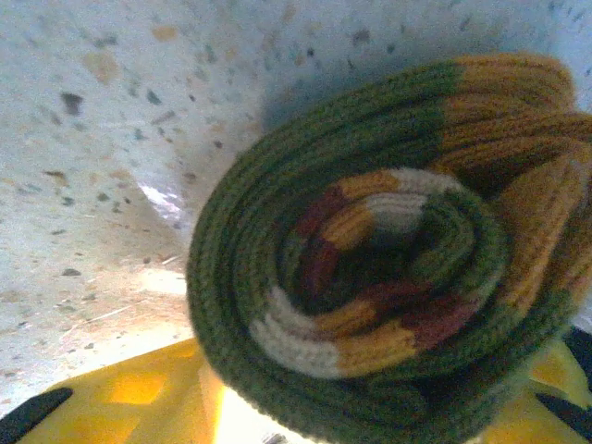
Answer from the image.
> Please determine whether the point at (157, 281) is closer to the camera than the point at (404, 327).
No.
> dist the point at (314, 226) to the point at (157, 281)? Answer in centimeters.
Around 3.5cm.
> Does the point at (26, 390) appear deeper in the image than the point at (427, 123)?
Yes.
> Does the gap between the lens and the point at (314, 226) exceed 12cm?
No.
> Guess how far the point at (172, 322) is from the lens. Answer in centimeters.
Around 8.2cm.
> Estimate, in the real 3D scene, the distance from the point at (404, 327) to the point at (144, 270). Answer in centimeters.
Around 4.7cm.
